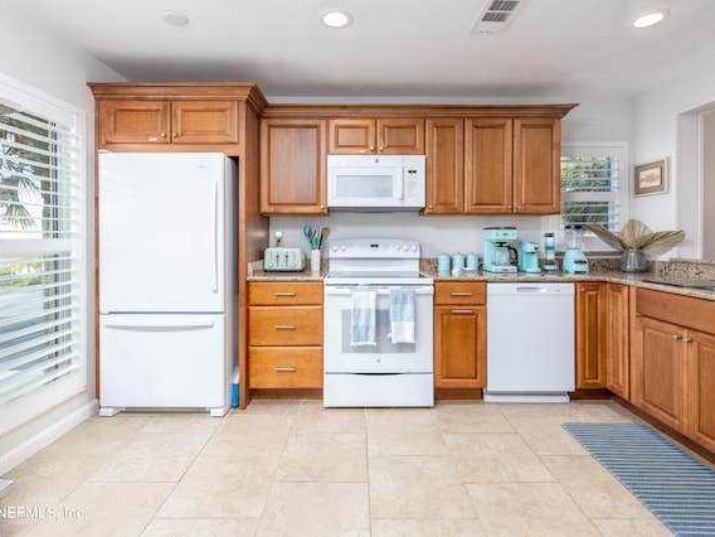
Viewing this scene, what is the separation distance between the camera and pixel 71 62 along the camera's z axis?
104 inches

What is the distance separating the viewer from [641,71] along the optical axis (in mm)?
3174

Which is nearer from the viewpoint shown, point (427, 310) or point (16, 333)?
point (16, 333)

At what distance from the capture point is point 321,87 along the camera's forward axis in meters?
3.44

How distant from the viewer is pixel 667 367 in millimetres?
2460

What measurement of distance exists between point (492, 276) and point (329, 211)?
1.41 meters

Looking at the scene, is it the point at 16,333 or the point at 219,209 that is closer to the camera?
the point at 16,333

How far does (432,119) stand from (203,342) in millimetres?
2341

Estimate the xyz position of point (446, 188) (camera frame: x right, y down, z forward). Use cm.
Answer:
(69, -62, 333)

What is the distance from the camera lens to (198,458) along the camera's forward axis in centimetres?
227

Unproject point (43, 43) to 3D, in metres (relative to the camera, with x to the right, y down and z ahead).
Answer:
(-1.81, -1.30, 2.41)

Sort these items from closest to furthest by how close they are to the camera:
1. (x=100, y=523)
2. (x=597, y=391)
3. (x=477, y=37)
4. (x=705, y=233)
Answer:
(x=100, y=523) → (x=477, y=37) → (x=597, y=391) → (x=705, y=233)

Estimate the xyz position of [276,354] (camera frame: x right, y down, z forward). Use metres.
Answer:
(-0.58, 0.61, 3.00)

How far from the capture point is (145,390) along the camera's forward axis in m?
2.79

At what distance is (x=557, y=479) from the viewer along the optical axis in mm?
2081

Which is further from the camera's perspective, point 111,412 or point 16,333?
point 111,412

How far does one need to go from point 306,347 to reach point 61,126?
2097 mm

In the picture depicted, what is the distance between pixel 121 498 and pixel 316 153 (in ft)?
8.17

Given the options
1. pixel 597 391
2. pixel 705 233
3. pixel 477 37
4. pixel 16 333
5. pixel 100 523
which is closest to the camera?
pixel 100 523

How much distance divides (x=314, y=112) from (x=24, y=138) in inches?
72.3

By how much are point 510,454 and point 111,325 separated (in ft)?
8.42

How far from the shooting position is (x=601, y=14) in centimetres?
237

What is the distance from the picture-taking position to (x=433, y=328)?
3.03 m
